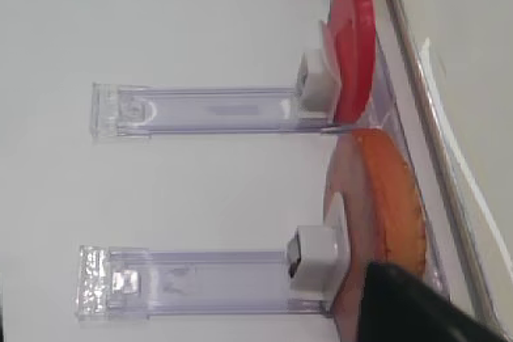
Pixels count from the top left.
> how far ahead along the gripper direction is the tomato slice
24.2 centimeters
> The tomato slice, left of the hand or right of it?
Right
